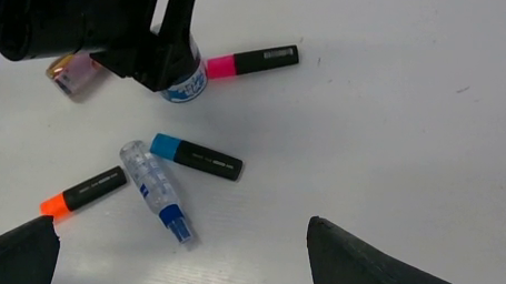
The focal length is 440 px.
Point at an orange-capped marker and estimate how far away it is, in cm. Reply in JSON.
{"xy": [81, 190], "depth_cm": 49.3}
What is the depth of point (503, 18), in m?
0.453
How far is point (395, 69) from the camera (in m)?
0.463
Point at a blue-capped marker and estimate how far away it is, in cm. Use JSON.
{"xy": [197, 158], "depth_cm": 47.0}
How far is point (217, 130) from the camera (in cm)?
49.4
